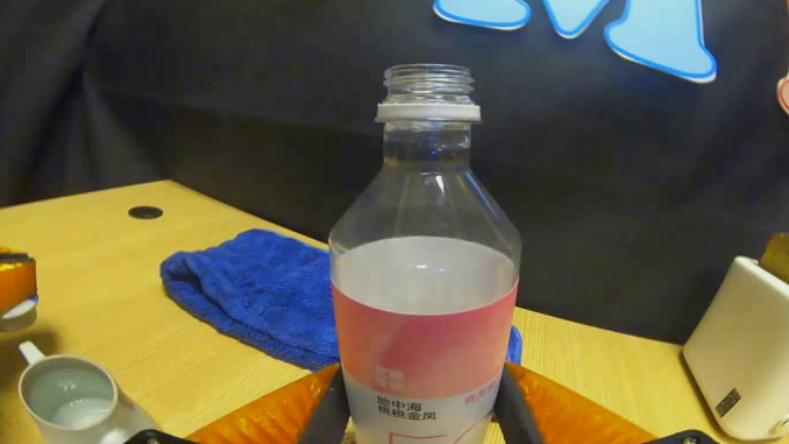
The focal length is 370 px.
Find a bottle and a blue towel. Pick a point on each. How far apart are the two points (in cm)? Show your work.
Bottle: at (424, 239), depth: about 9.4 cm
Blue towel: at (254, 286), depth: about 32.2 cm
Difference across the image: about 17.1 cm
Depth difference = 32.2 - 9.4 = 22.8 cm
Straight-line distance = sqrt(difference across the image^2 + depth difference^2) = sqrt(17.1^2 + 22.8^2) = 28.5 cm
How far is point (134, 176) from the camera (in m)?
0.612
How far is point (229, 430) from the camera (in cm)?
8.3
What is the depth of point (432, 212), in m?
0.097
